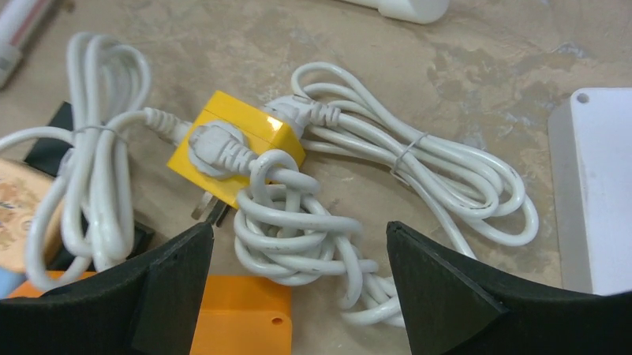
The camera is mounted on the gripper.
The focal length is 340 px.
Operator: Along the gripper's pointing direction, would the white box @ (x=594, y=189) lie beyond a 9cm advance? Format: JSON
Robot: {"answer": false}
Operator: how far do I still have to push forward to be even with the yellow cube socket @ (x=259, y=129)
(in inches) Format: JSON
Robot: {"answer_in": 2.7}
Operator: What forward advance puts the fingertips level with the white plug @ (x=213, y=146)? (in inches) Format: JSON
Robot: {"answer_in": 1.8}
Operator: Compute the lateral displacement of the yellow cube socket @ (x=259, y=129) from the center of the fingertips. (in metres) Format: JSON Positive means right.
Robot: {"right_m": -0.023}
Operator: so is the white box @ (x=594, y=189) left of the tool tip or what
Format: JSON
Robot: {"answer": false}
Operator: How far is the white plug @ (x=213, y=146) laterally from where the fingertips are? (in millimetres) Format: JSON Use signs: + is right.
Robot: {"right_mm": -43}
